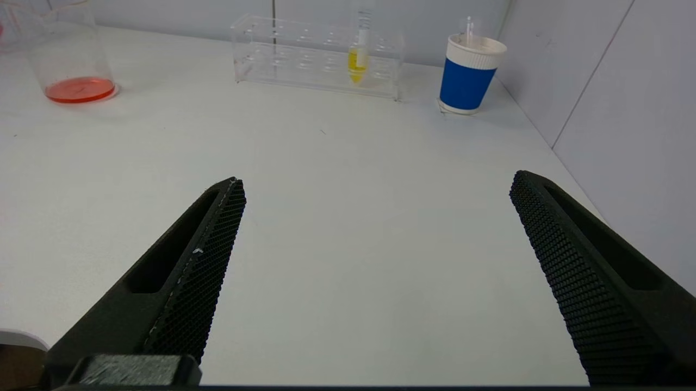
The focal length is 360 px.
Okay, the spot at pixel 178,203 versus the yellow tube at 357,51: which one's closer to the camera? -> spot at pixel 178,203
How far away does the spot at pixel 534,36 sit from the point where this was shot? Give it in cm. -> 52.5
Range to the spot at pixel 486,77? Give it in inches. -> 18.3
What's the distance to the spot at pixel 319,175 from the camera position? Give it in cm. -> 35.6
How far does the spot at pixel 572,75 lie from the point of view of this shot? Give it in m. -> 0.424
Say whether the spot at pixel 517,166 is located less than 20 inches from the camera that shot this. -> Yes.
